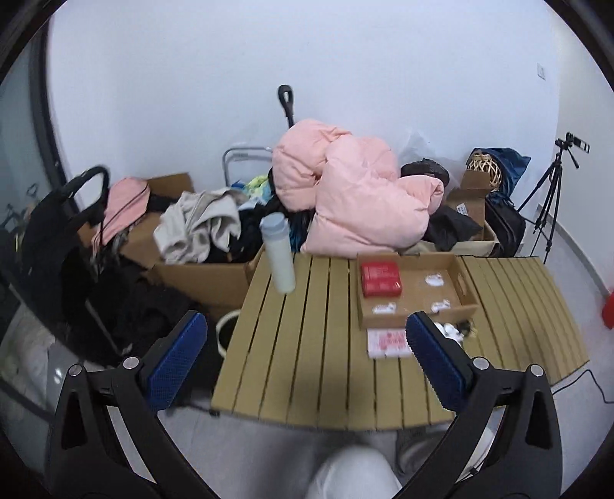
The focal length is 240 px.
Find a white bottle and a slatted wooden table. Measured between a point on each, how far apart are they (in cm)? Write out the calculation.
White bottle: pixel (279, 258), depth: about 57.6 cm
Slatted wooden table: pixel (307, 345), depth: about 52.3 cm
Difference in the image plane: about 21.5 cm
Depth difference = 57.6 - 52.3 = 5.3 cm
Straight-line distance = sqrt(difference in the image plane^2 + depth difference^2) = sqrt(21.5^2 + 5.3^2) = 22.1 cm
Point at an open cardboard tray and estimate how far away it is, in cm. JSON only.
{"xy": [461, 283], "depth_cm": 56.3}
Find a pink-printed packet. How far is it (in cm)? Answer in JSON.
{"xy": [387, 343], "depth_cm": 48.5}
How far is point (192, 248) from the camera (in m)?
0.79
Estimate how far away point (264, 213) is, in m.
0.83
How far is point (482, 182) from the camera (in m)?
0.77
